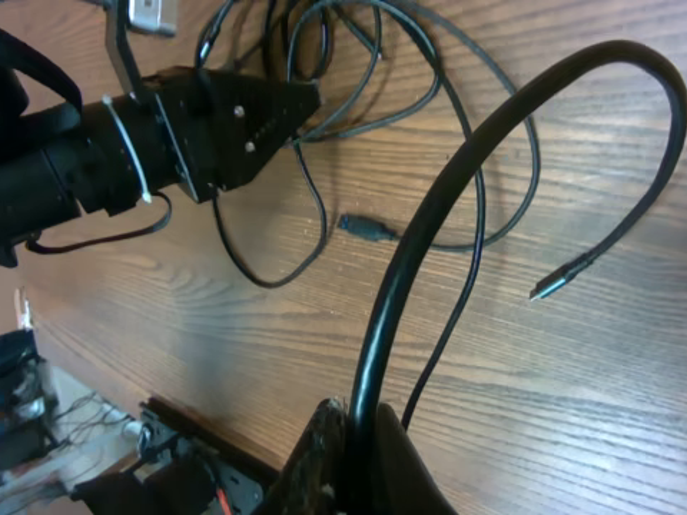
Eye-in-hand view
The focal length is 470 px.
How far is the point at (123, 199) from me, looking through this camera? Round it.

Roughly 27 cm.

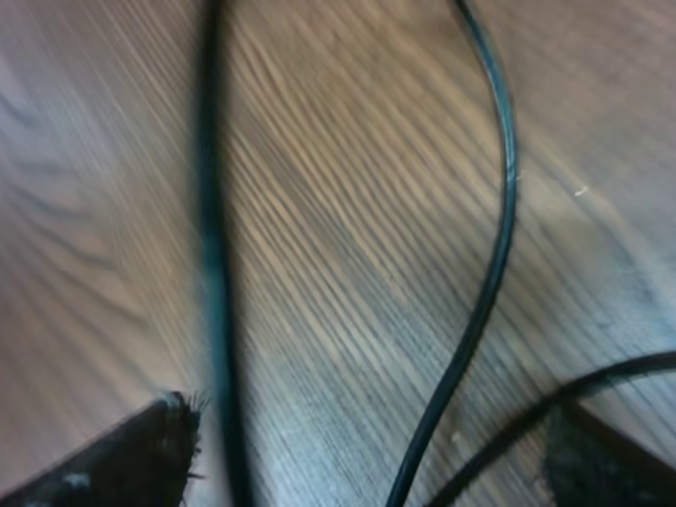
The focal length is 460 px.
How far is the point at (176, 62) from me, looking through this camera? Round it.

Roughly 21 cm.

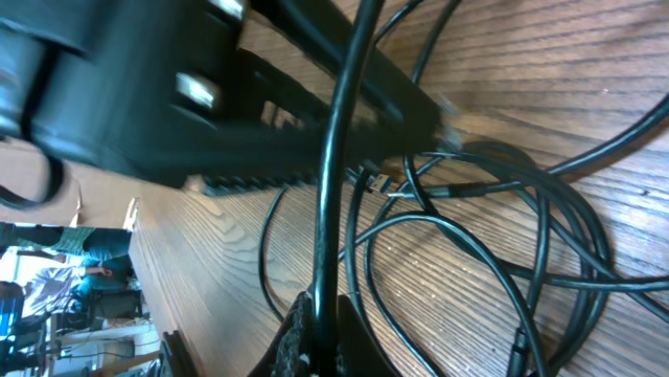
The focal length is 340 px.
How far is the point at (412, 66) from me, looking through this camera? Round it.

Roughly 23 cm.

